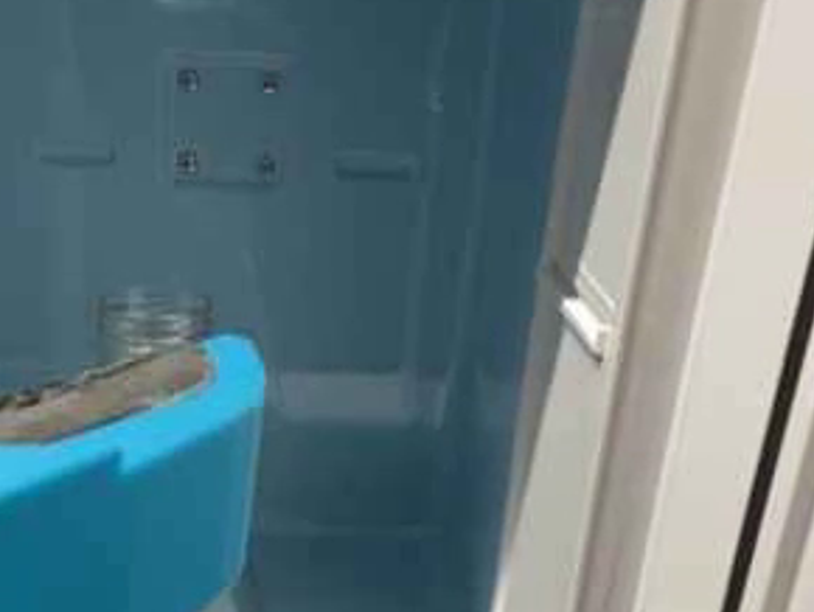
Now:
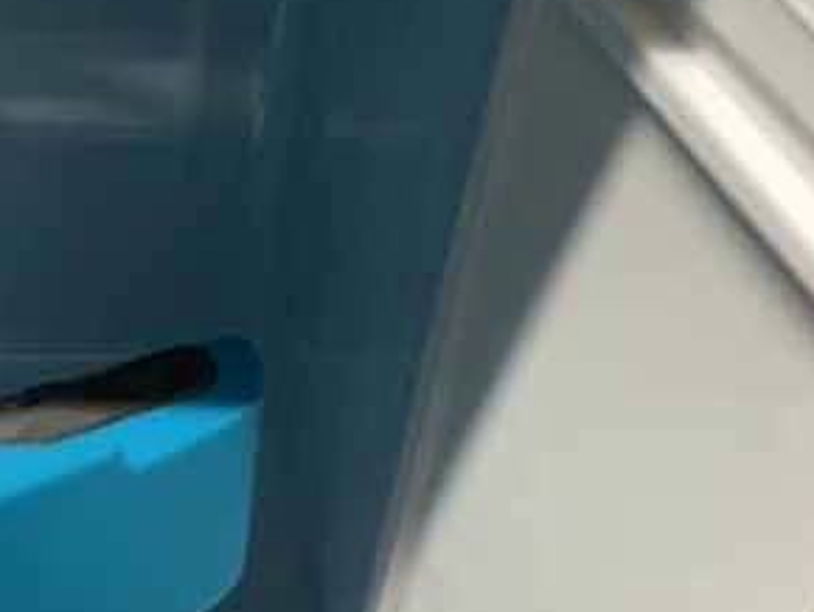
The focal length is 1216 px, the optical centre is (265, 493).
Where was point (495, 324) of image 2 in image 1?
[534, 431]
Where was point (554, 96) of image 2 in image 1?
[546, 334]
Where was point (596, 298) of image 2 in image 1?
[558, 404]
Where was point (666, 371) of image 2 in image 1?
[573, 420]
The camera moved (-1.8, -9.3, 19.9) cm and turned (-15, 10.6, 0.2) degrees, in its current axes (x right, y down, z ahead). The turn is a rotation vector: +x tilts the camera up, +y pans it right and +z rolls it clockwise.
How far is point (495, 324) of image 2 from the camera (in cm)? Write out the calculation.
Match in image 1: (534, 431)
Lens distortion: small
Without the rotation = (534, 431) rotated by (15, -10.6, -0.2) degrees = (310, 104)
Disparity in y = 104 - 324 = -220 px
Pixels from centre = 104 - 493 = -389 px
Depth = (focal length * move down - pixels from centre * move ahead) / disparity = (1216 * (-9.3) - (-389) * 19.9) / (-220) = (-11308.8 - (-7741.1)) / (-220) = -3567.7 / (-220) = 16.2 cm
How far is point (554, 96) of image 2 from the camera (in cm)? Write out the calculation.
Match in image 1: (546, 334)
Lens distortion: small
Without the rotation = (546, 334) rotated by (15, -10.6, -0.2) degrees = (325, -2)
Disparity in x = 325 - 554 = -229 px
Pixels from centre = 325 - 265 = 60 px
Depth = (focal length * move right - pixels from centre * move ahead) / disparity = (1216 * (-1.8) - 60 * 19.9) / (-229) = (-2188.8 - 1194) / (-229) = -3382.8 / (-229) = 14.8 cm
